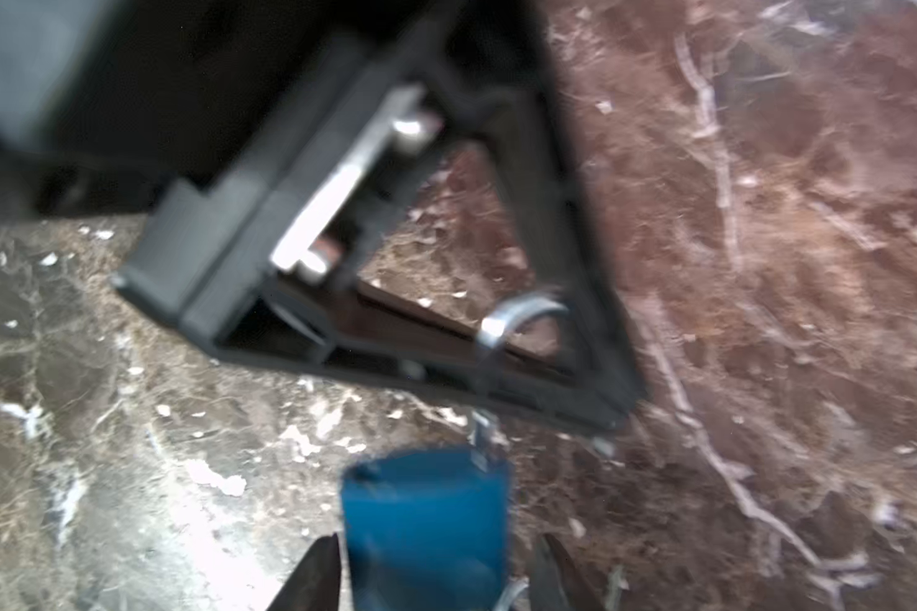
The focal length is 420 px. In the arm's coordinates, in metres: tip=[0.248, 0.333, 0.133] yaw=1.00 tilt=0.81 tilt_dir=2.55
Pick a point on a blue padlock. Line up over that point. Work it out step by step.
Blue padlock: at (422, 533)
Where the gripper would land: (426, 557)
Offset right in the image ≈ -0.001 m
Offset up in the image ≈ 0.005 m
Image right, in the arm's axes = (cos(yaw), sin(yaw)) = (cos(1.00), sin(1.00)) = (0.540, 0.841)
Image up, in the arm's axes = (-sin(yaw), cos(yaw)) = (-0.841, 0.540)
Move = offset right * image right + offset up * image up = -0.001 * (0.540, 0.841) + 0.005 * (-0.841, 0.540) = (-0.005, 0.002) m
Target = tip + move = (0.248, 0.333) + (-0.005, 0.002) = (0.243, 0.335) m
Length of the move = sqrt((-0.005)^2 + 0.002^2) = 0.005 m
Already lined up (within 0.02 m)? 0.005 < 0.02, so yes
